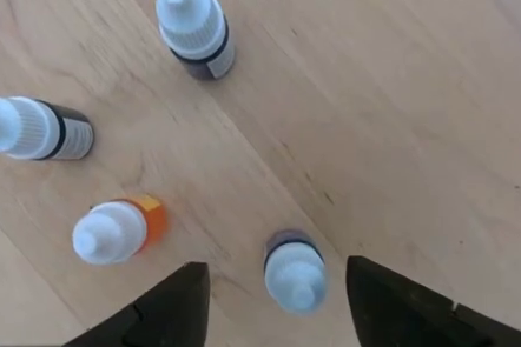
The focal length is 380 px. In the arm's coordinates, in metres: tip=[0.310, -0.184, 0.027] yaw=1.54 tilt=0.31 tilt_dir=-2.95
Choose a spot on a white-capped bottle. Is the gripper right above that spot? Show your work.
White-capped bottle: at (21, 127)
Where the gripper would land: (278, 270)
Gap right in the picture ≈ -0.067 m
Gap up in the picture ≈ 0.040 m
Picture right, in the arm's axes = (cos(yaw), sin(yaw)) = (cos(1.54), sin(1.54)) = (0.031, 1.000)
Picture up, in the arm's axes = (-sin(yaw), cos(yaw)) = (-1.000, 0.031)
Move = gap right × picture right + gap up × picture up = -0.067 × (0.031, 1.000) + 0.040 × (-1.000, 0.031) = (-0.042, -0.066) m
Goal = tip + move = (0.310, -0.184) + (-0.042, -0.066) = (0.268, -0.250) m
Length of the move = √((-0.042)² + (-0.066)²) = 0.078 m
Lined up (within 0.02 m)? 0.078 ≥ 0.02, so no
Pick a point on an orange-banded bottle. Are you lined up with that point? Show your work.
Orange-banded bottle: at (120, 227)
Where the gripper would land: (278, 270)
Gap right in the picture ≈ -0.042 m
Gap up in the picture ≈ 0.014 m
Picture right, in the arm's axes = (cos(yaw), sin(yaw)) = (cos(1.54), sin(1.54)) = (0.031, 1.000)
Picture up, in the arm's axes = (-sin(yaw), cos(yaw)) = (-1.000, 0.031)
Move = gap right × picture right + gap up × picture up = -0.042 × (0.031, 1.000) + 0.014 × (-1.000, 0.031) = (-0.015, -0.042) m
Goal = tip + move = (0.310, -0.184) + (-0.015, -0.042) = (0.295, -0.226) m
Length of the move = √((-0.015)² + (-0.042)²) = 0.045 m
Lined up (within 0.02 m)? 0.045 ≥ 0.02, so no
